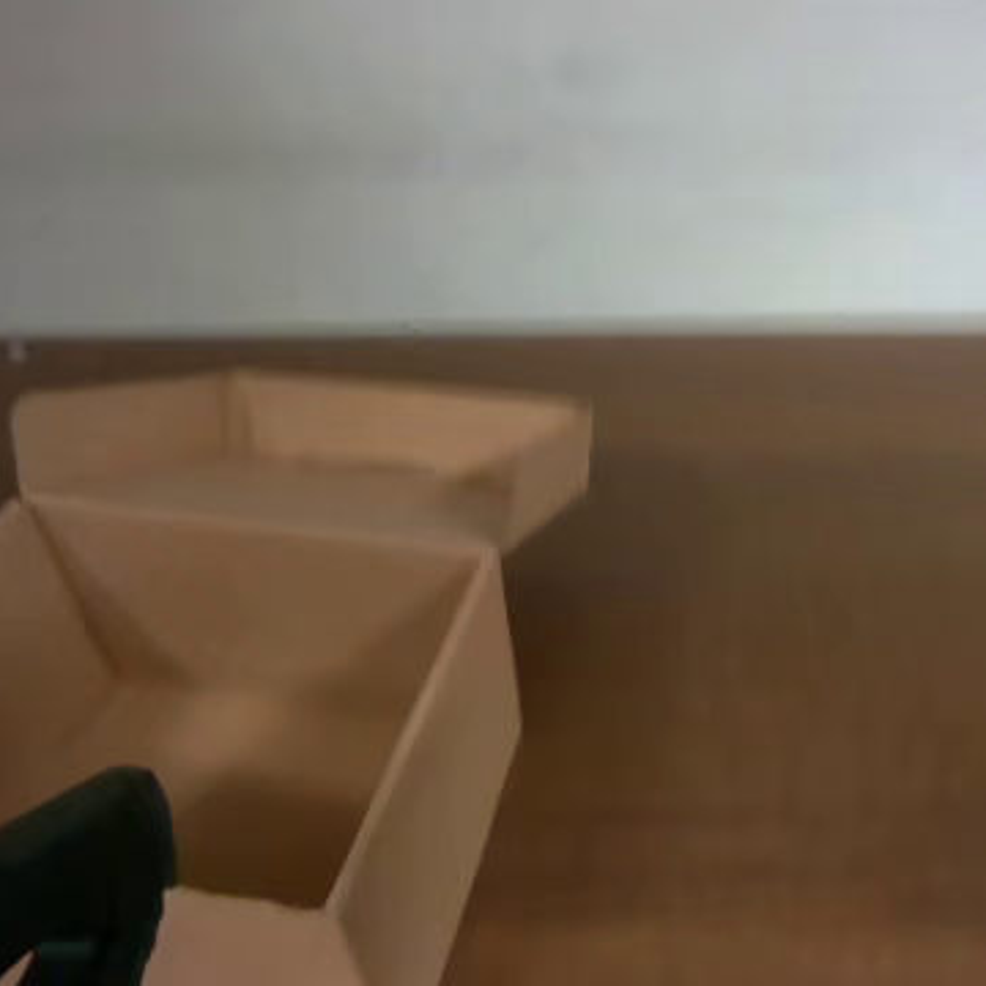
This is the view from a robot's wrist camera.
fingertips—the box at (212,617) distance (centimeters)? 30.4cm
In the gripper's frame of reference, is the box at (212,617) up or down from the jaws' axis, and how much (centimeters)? down: 12.7cm
